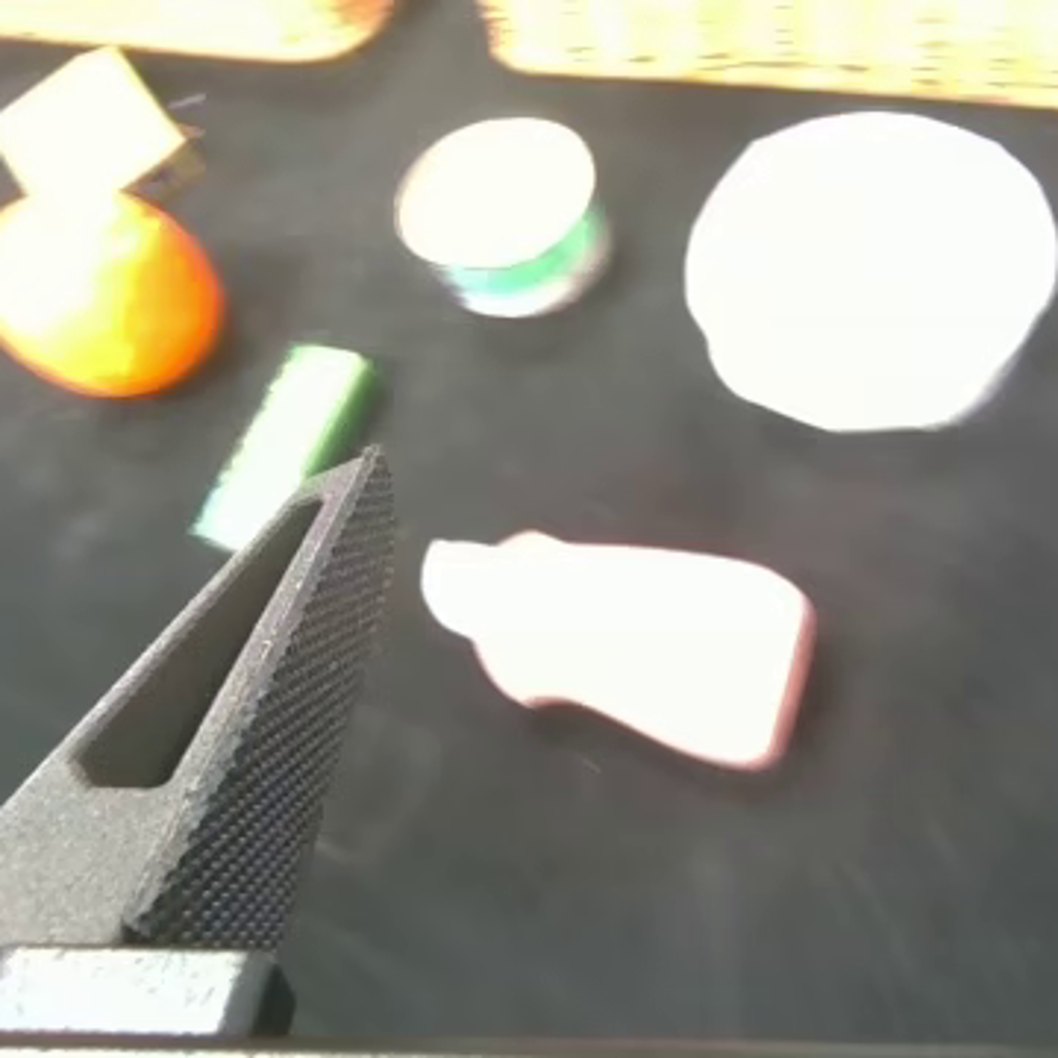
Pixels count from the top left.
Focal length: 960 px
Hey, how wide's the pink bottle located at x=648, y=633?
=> 4.9 centimeters.
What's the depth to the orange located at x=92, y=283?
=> 33.7 centimeters.
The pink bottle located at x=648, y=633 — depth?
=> 27.0 centimeters.
